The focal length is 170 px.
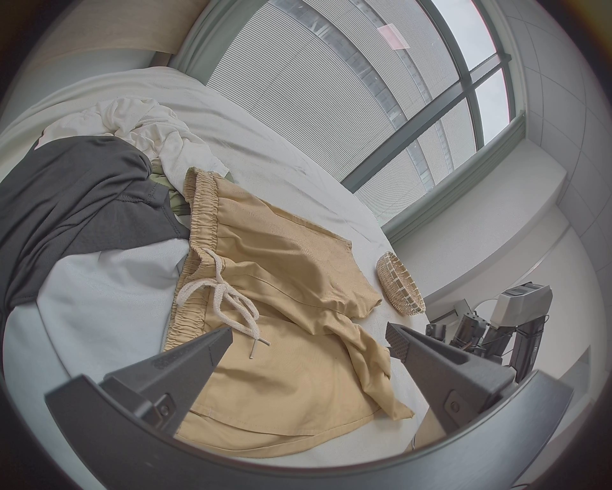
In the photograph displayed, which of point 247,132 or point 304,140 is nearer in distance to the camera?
point 247,132

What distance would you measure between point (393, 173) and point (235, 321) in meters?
1.63

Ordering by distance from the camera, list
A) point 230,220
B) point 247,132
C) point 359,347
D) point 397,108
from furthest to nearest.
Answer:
point 397,108 > point 247,132 > point 359,347 > point 230,220

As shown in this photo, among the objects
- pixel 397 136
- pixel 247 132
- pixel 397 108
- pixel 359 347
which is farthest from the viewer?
pixel 397 136

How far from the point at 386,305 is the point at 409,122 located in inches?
58.86

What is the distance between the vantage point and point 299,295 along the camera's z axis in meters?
0.23

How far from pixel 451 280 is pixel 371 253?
1.54m

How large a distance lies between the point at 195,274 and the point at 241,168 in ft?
1.00

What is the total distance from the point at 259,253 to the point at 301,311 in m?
0.10

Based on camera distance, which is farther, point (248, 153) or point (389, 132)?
point (389, 132)

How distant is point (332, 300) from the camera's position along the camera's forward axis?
0.25 metres

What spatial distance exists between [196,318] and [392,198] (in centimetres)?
181.4

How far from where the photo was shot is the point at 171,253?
0.13 meters

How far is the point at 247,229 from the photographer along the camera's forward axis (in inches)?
7.35

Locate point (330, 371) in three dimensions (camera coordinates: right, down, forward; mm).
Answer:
(38, 195, 216)

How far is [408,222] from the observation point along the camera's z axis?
1673 mm

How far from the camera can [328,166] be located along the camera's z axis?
4.235 ft

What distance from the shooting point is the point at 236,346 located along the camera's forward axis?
0.484 feet

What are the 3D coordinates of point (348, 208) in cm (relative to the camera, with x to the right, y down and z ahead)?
(23.4, -20.1, 87.0)

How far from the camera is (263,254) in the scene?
0.650 feet

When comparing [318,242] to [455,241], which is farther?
[455,241]

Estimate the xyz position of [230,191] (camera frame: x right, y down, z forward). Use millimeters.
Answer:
(-97, -70, 199)

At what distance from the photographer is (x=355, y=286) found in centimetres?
38.2
